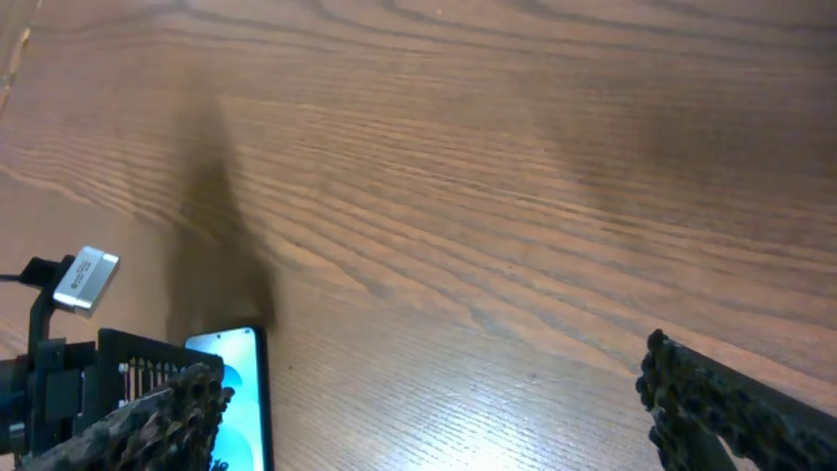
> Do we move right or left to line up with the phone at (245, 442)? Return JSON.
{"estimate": "left"}
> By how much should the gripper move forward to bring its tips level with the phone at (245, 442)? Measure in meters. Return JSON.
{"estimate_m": 0.156}
